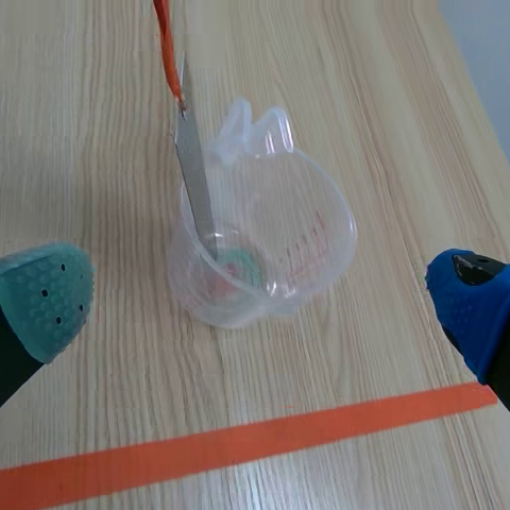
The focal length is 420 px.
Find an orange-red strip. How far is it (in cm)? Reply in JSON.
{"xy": [36, 486], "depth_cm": 19.1}
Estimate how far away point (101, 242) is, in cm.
25.1
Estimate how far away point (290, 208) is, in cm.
26.0
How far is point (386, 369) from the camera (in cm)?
30.8
